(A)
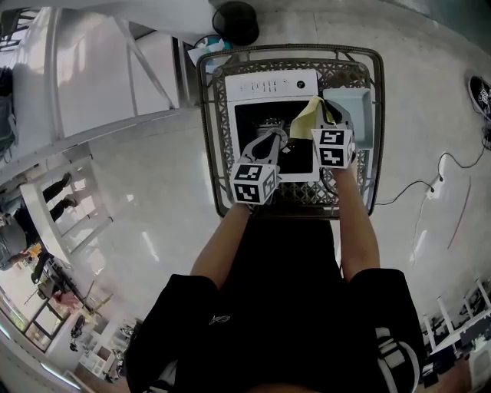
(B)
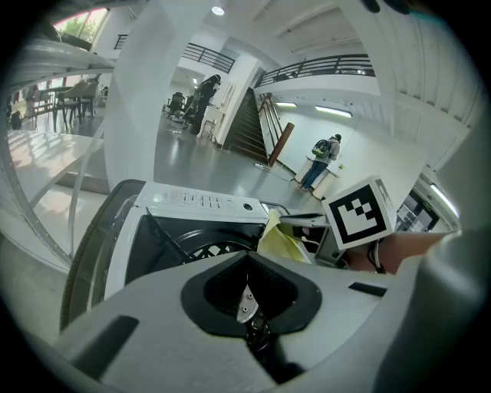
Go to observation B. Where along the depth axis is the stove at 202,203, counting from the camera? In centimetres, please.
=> 20.0 cm
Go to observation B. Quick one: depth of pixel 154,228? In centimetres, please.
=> 12.1 cm
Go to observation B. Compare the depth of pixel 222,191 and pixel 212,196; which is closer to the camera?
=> pixel 212,196
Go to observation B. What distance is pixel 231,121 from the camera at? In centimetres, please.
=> 215.7 cm
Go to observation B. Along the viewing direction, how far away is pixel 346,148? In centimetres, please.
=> 240.0 cm
